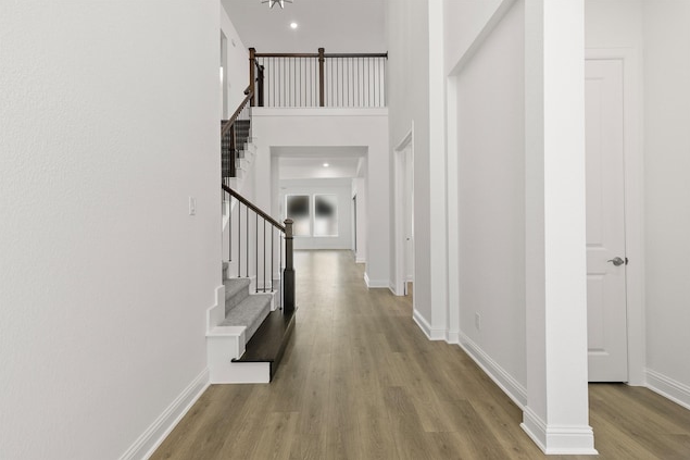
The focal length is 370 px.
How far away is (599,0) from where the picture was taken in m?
2.54

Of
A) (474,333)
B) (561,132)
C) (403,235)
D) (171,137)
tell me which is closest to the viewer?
(561,132)

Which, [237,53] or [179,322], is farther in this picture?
[237,53]

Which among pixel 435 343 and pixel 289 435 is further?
pixel 435 343

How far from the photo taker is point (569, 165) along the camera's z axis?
178 centimetres

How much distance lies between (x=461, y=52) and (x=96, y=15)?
8.32 ft

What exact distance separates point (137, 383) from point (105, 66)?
1372mm

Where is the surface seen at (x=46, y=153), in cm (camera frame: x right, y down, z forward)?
(-95, -24, 119)

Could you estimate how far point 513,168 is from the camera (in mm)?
2327

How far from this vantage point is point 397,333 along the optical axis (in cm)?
383

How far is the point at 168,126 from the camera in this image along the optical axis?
207cm

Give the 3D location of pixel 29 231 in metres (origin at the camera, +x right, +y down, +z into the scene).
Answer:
(-0.95, 0.00, 1.13)

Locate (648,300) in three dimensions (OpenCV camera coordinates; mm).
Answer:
(2005, 467, 2479)

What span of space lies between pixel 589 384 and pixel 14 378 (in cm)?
305

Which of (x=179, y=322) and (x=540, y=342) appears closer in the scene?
(x=540, y=342)

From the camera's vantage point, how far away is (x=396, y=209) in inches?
228

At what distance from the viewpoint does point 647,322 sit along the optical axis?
97.9 inches

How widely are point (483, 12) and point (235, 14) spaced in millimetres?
6598

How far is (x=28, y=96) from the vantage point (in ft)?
3.71

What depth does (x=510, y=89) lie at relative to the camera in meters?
2.35

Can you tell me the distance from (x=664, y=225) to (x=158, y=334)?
3055 millimetres

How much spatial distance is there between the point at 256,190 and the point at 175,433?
16.3ft

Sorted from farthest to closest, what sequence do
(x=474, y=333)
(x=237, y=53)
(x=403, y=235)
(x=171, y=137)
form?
(x=237, y=53) → (x=403, y=235) → (x=474, y=333) → (x=171, y=137)
